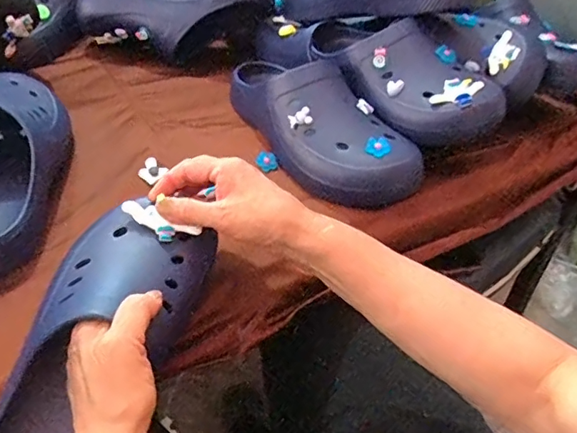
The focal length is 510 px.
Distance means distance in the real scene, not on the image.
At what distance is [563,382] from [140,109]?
546 millimetres

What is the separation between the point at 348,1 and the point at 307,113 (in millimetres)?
210

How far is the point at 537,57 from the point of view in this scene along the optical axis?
637 millimetres

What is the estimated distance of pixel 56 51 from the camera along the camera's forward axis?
30.37 inches

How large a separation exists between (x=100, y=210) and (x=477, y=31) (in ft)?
1.652

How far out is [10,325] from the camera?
1.391 ft

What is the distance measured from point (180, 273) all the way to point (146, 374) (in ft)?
0.320

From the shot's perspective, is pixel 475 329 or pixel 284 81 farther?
pixel 284 81

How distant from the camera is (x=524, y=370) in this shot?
35.7 cm

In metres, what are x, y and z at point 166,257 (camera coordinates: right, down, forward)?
(-0.097, 0.033, 0.401)

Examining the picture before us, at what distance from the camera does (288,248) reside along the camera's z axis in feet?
1.301

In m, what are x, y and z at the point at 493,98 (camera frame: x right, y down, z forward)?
(0.224, -0.130, 0.574)

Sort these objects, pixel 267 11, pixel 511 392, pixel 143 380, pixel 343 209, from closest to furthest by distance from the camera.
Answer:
pixel 143 380, pixel 511 392, pixel 343 209, pixel 267 11

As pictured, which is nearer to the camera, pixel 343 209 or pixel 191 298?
pixel 191 298

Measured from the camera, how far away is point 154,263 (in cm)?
39.6

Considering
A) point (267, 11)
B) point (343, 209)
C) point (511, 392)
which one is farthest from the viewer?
point (267, 11)

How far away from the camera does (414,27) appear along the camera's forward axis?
1.968 ft

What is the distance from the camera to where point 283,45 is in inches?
29.80

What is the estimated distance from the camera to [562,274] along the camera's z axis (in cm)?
135.5

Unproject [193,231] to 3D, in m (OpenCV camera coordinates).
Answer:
(-0.078, 0.012, 0.416)

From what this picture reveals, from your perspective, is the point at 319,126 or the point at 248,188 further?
the point at 319,126

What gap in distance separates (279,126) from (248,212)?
23.7 cm

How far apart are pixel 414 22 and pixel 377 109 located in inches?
4.38
